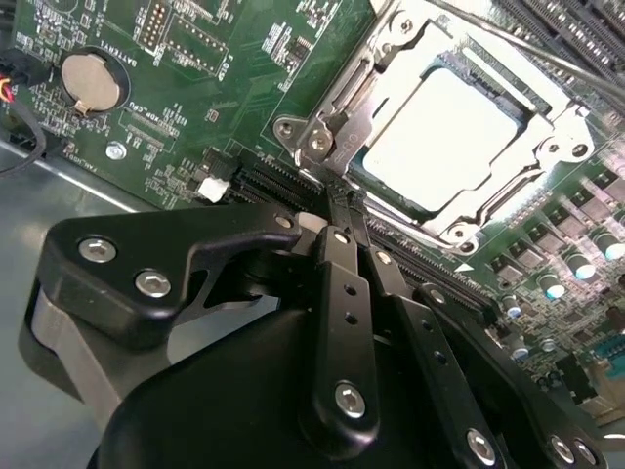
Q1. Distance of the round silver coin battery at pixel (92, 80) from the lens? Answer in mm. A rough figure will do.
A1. about 133 millimetres

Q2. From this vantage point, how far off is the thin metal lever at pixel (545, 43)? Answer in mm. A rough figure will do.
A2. about 122 millimetres

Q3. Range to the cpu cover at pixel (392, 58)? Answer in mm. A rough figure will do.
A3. about 124 millimetres

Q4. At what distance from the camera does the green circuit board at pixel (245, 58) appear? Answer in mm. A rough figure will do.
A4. about 131 millimetres

